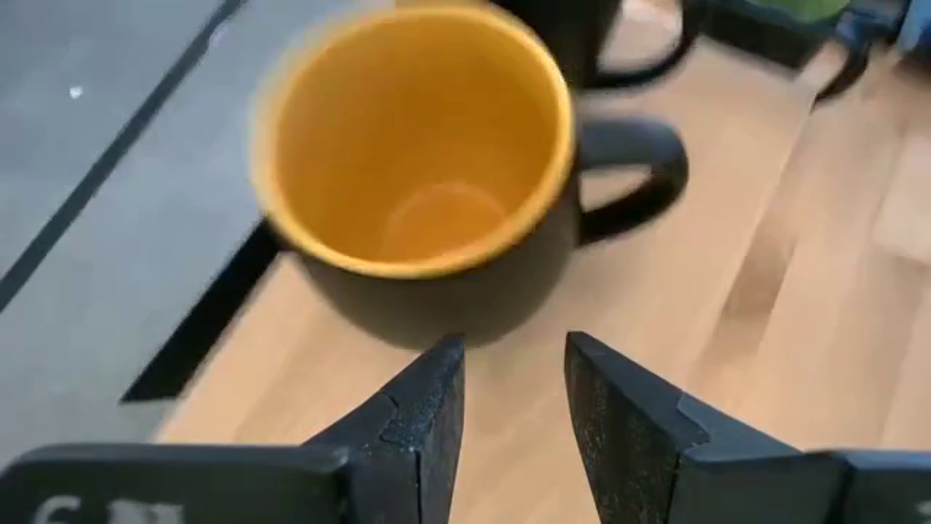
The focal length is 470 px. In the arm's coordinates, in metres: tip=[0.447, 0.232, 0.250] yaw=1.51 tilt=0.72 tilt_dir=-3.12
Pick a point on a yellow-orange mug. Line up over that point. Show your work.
Yellow-orange mug: pixel (422, 146)
Where the gripper would land: (509, 397)
Error right in the image ≈ -0.030 m
Error up in the image ≈ 0.082 m
Image right, in the arm's axes = (cos(yaw), sin(yaw)) = (cos(1.51), sin(1.51)) = (0.061, 0.998)
Image up, in the arm's axes = (-sin(yaw), cos(yaw)) = (-0.998, 0.061)
Move = error right × image right + error up × image up = -0.030 × (0.061, 0.998) + 0.082 × (-0.998, 0.061) = (-0.084, -0.025) m
New position = tip + move = (0.447, 0.232) + (-0.084, -0.025) = (0.363, 0.207) m
Distance to move = √((-0.084)² + (-0.025)²) = 0.088 m
Already lined up (within 0.02 m)? 0.088 ≥ 0.02, so no
